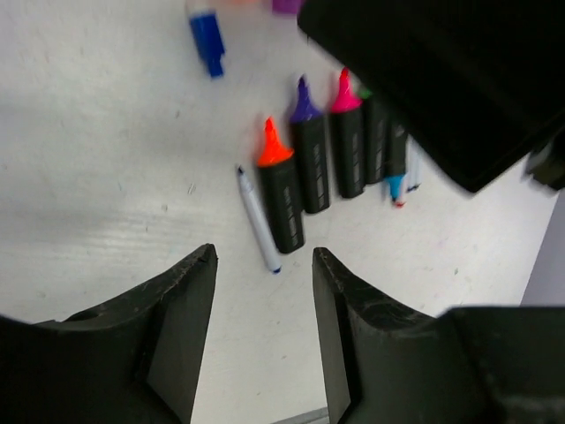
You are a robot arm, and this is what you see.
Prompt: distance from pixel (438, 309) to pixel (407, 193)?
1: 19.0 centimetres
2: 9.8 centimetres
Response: 1

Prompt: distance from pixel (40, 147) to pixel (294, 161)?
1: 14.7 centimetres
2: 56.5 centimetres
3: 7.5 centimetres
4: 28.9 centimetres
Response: 1

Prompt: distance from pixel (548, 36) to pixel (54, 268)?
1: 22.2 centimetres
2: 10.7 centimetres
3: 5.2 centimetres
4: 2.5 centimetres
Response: 1

